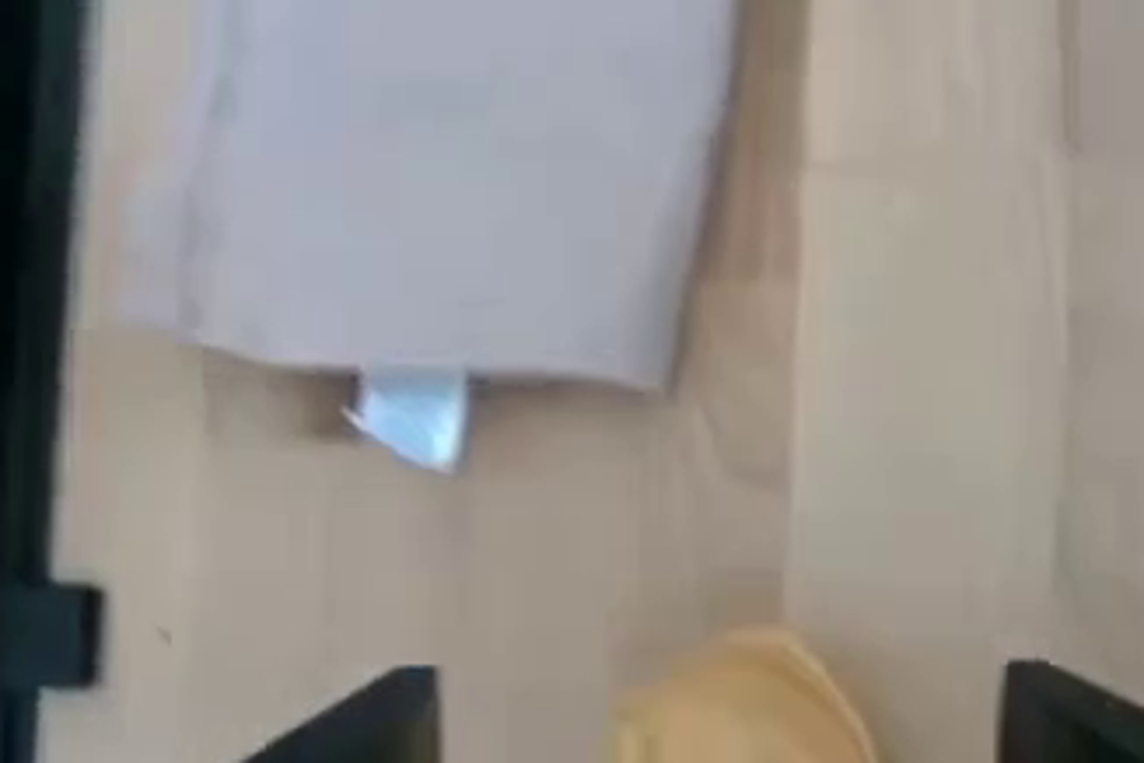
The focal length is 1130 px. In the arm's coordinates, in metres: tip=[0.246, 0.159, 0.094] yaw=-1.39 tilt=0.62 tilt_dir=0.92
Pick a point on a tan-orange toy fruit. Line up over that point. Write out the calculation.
Tan-orange toy fruit: at (746, 743)
Where the gripper would land: (911, 667)
Offset right in the picture ≈ -0.022 m
Offset up in the picture ≈ -0.012 m
Picture right, in the arm's axes = (cos(yaw), sin(yaw)) = (cos(-1.39), sin(-1.39)) = (0.180, -0.984)
Picture up, in the arm's axes = (-sin(yaw), cos(yaw)) = (0.984, 0.180)
Move = offset right × picture right + offset up × picture up = -0.022 × (0.180, -0.984) + (-0.012) × (0.984, 0.180) = (-0.016, 0.019) m
New position = tip + move = (0.246, 0.159) + (-0.016, 0.019) = (0.230, 0.178) m
Length of the move = √((-0.016)² + 0.019²) = 0.025 m
Already lined up (within 0.02 m)? 0.025 ≥ 0.02, so no
